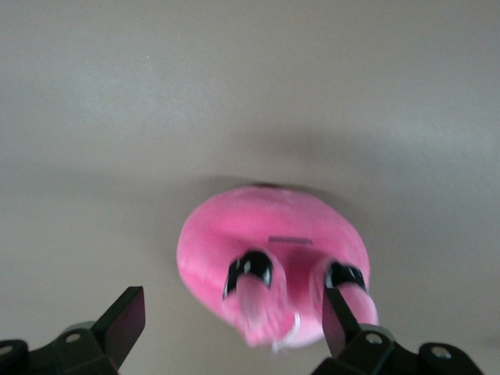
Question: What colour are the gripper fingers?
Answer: Black

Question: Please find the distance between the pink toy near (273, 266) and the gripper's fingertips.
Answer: 5.2 centimetres from the fingertips.

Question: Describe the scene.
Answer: A soft-looking pink object with shiny black patches rests on a plain greyish surface. Two dark gripper fingers reach in from the bottom of the view, with the right one overlapping the object.

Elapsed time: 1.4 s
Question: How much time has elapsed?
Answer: 1.4 s

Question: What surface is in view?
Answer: It is a plain, smooth greyish surface.

